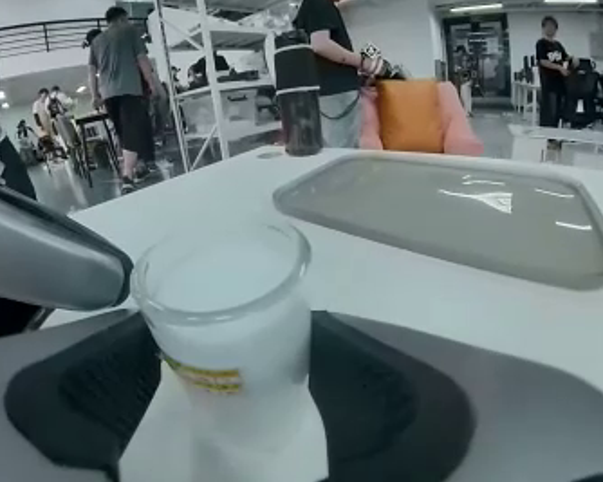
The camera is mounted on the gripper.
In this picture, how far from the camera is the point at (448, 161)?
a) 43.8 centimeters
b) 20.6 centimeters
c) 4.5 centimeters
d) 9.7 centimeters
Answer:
a) 43.8 centimeters
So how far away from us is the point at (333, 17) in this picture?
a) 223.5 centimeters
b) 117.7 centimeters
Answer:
b) 117.7 centimeters
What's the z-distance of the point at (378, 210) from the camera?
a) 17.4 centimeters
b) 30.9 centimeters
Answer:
b) 30.9 centimeters
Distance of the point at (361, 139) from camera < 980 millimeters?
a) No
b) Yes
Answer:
a) No
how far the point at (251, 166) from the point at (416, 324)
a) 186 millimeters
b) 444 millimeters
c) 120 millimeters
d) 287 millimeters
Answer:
b) 444 millimeters
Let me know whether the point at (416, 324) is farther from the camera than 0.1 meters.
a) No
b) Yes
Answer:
b) Yes
